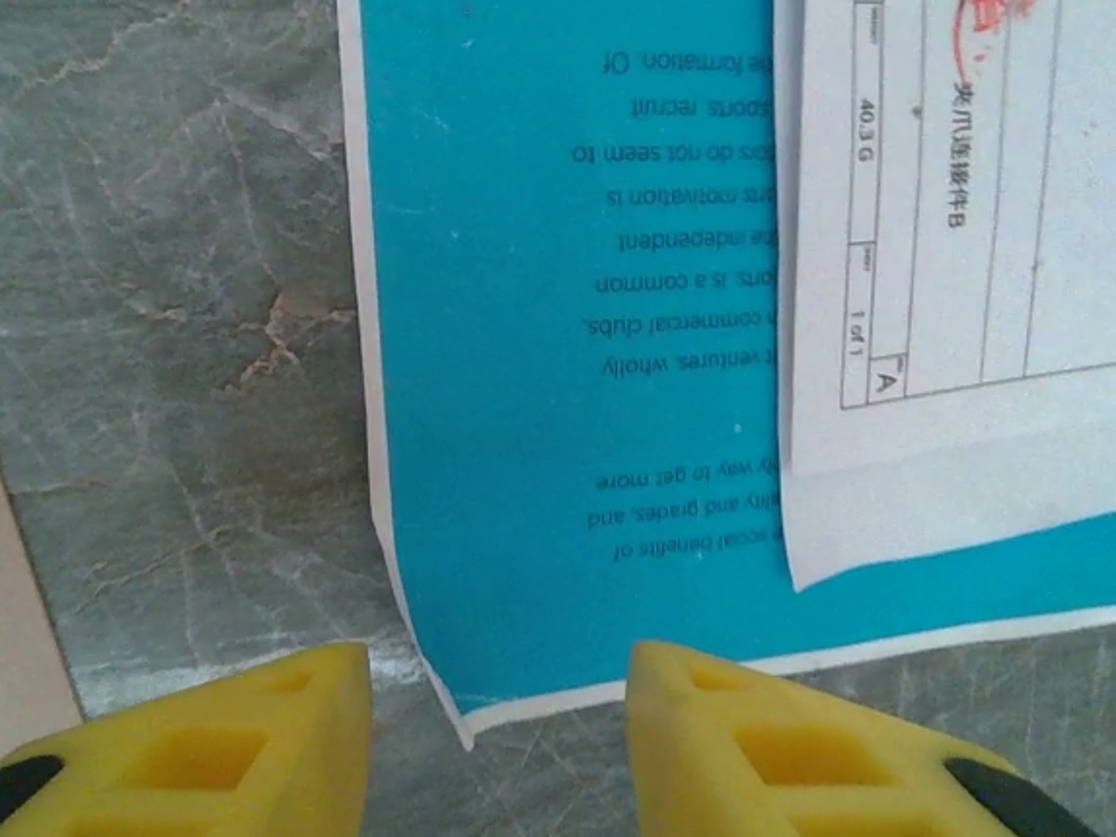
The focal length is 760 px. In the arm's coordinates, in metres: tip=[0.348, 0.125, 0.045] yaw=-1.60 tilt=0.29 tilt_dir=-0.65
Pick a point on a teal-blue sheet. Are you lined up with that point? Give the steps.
Teal-blue sheet: at (552, 320)
Where the gripper would land: (471, 571)
Offset right in the picture ≈ 0.013 m
Offset up in the picture ≈ 0.040 m
Picture right, in the arm's axes = (cos(yaw), sin(yaw)) = (cos(-1.60), sin(-1.60)) = (-0.029, -1.000)
Picture up, in the arm's axes = (-sin(yaw), cos(yaw)) = (1.000, -0.029)
Move = offset right × picture right + offset up × picture up = 0.013 × (-0.029, -1.000) + 0.040 × (1.000, -0.029) = (0.040, -0.014) m
Target = tip + move = (0.348, 0.125) + (0.040, -0.014) = (0.388, 0.111) m
Distance to move = √(0.040² + (-0.014)²) = 0.042 m
Lined up (within 0.02 m)? 0.042 ≥ 0.02, so no
